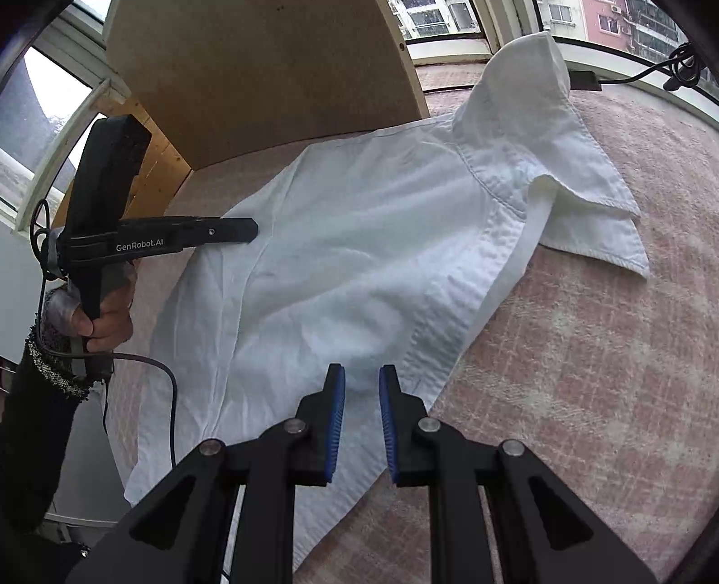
**Question:** What distance separates the collar at (x=587, y=201) from the camera?
**Answer:** 10.9 centimeters

**Question:** What distance separates the surface at (x=227, y=338) from the camera?
**Answer:** 18.0 centimeters

**Question:** What distance separates the surface at (x=212, y=167) from the camera?
**Answer:** 42.4 centimeters

**Question:** What distance separates the surface at (x=383, y=459) from the camera?
**Answer:** 11.8 centimeters

**Question:** What distance separates the surface at (x=252, y=373) from the camera?
**Answer:** 16.2 centimeters

**Question:** What distance separates the surface at (x=522, y=182) from the camera?
**Answer:** 12.2 centimeters

**Question:** Can you tell how far the surface at (x=559, y=394) is from the camera?
**Answer:** 9.4 centimeters

**Question:** At what distance from the camera does the surface at (x=477, y=234) appear?
**Answer:** 13.3 centimeters

